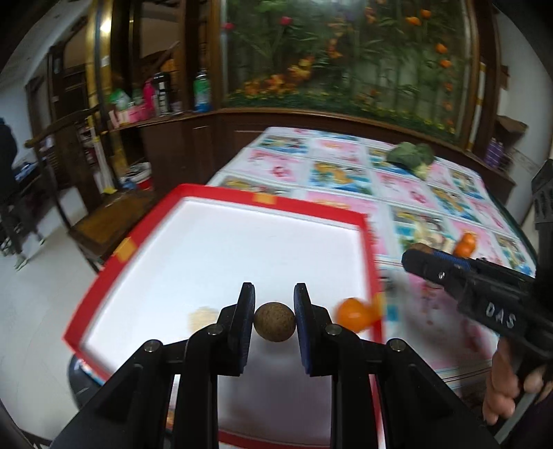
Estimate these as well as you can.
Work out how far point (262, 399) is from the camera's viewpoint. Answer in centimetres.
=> 11.6
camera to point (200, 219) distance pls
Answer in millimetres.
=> 261
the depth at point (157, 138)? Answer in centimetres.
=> 123.1
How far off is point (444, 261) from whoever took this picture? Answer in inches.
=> 4.8
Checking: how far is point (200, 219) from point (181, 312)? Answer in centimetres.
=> 13.1
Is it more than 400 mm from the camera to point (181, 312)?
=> no
